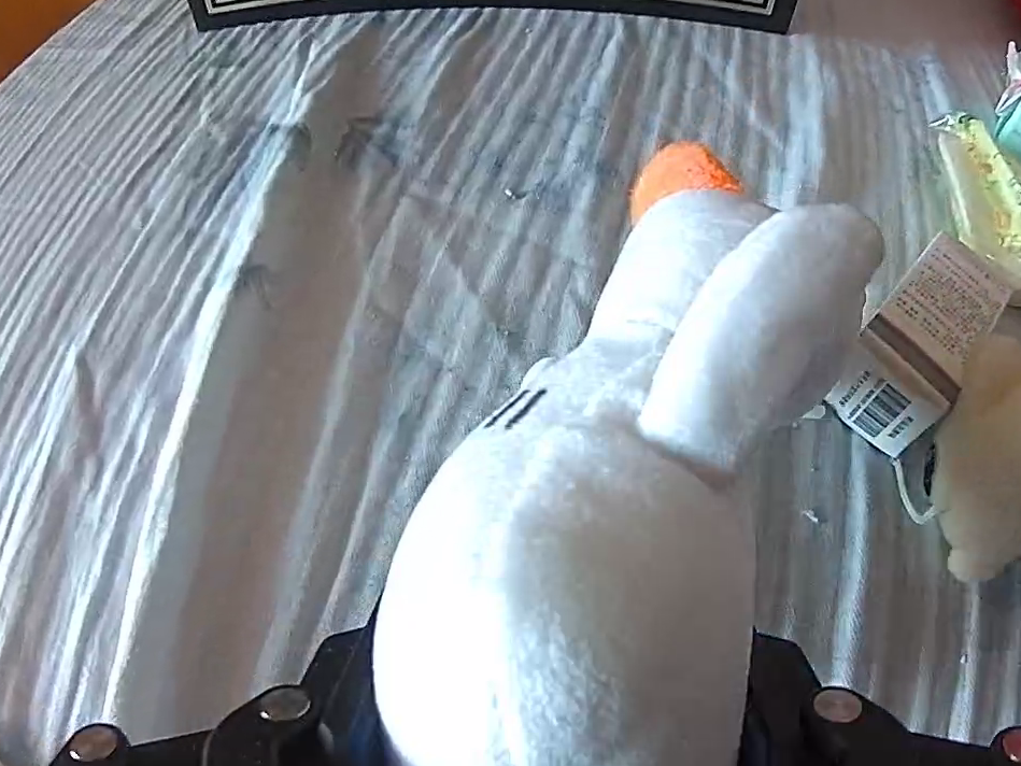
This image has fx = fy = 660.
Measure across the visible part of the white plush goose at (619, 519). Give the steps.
Real size: about 4.0 cm
Opposite edges: (438, 470), (754, 557)
Apparent size = sqrt((754 - 438)^2 + (557 - 470)^2) = 328 px
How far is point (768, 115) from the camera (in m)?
0.223
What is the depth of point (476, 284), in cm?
18.2
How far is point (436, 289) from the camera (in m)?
0.180
